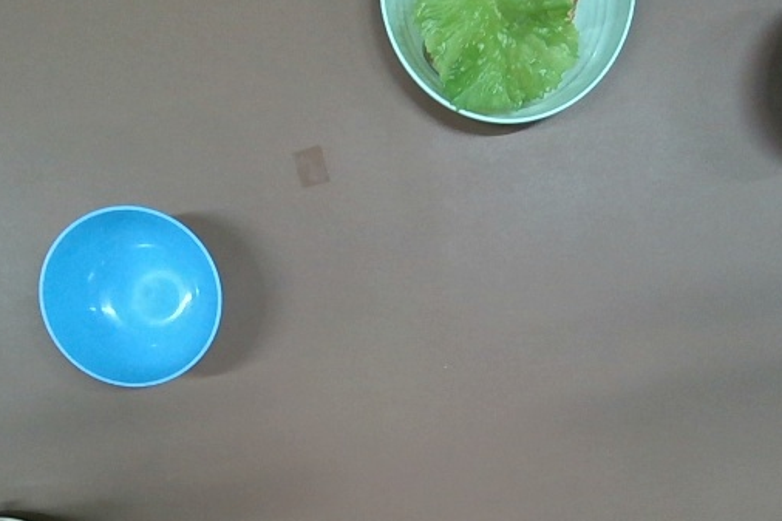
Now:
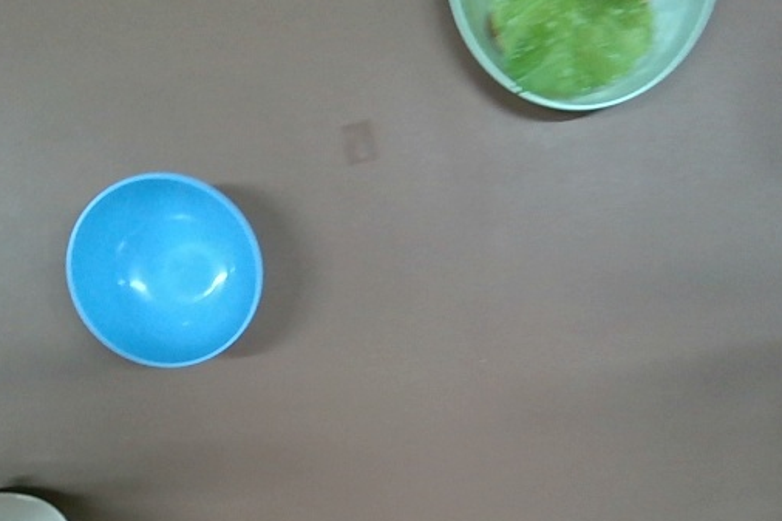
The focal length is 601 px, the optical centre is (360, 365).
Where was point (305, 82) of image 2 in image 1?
[256, 114]
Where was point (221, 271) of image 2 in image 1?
[186, 294]
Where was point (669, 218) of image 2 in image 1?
[615, 219]
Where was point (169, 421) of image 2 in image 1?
[147, 440]
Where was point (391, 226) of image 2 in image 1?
[347, 243]
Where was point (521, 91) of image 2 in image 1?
[459, 109]
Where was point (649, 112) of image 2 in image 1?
[586, 120]
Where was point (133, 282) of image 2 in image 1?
[104, 308]
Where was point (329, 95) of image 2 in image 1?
[280, 124]
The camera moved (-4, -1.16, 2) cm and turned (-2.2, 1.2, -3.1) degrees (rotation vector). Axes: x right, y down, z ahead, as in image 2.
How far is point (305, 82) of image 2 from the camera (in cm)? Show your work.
In image 1: (256, 114)
Lens distortion: small
Corrected for the turn = (256, 114) rotated by (2.2, -1.2, 3.1) degrees = (256, 80)
Shift in x = 256 - 305 = -49 px
Pixels from centre = 256 - 360 = -104 px
Depth = (focal length * move right - pixels from centre * move ahead) / shift = (601 * (-4) - (-104) * 2) / (-49) = (-2404 - (-208)) / (-49) = -2196 / (-49) = 44.8 cm
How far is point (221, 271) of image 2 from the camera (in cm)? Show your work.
In image 1: (186, 294)
Lens distortion: small
Corrected for the turn = (186, 294) rotated by (2.2, -1.2, 3.1) degrees = (176, 260)
Shift in x = 176 - 221 = -45 px
Pixels from centre = 176 - 360 = -184 px
Depth = (focal length * move right - pixels from centre * move ahead) / shift = (601 * (-4) - (-184) * 2) / (-45) = (-2404 - (-368)) / (-45) = -2036 / (-45) = 45.2 cm
